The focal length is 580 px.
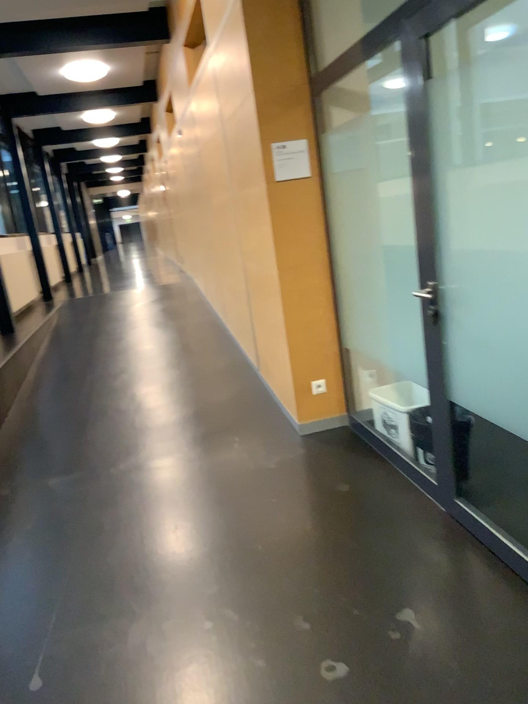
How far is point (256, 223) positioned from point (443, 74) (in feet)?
4.56

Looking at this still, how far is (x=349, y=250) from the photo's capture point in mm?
3588

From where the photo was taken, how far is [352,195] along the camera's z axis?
3480 mm

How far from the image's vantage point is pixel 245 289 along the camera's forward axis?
15.1 ft

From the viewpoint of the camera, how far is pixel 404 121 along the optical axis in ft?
7.60

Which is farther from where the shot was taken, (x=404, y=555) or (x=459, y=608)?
(x=404, y=555)

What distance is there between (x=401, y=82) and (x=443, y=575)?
2.46 m

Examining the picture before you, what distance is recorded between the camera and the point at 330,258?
3.56 meters

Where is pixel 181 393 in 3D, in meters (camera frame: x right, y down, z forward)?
(-0.65, 0.39, 4.71)

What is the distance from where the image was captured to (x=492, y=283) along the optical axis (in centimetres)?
196

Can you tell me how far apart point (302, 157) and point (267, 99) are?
372 mm

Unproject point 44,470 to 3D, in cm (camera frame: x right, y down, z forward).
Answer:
(-137, 79, 367)

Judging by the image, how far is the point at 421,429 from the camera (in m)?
2.82

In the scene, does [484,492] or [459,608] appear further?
[484,492]

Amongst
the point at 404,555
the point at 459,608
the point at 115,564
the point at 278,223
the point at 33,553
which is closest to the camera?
the point at 459,608

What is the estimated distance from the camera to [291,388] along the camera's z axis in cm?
369

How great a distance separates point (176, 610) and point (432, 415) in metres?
1.31

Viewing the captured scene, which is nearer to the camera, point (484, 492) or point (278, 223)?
point (484, 492)

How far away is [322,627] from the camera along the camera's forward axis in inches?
78.7

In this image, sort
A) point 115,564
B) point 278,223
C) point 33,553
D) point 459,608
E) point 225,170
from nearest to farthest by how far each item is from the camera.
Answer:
point 459,608 → point 115,564 → point 33,553 → point 278,223 → point 225,170

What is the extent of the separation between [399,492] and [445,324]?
3.08ft

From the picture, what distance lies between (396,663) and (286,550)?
748 mm

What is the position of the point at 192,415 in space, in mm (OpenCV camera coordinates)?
(-511, 516, 4250)
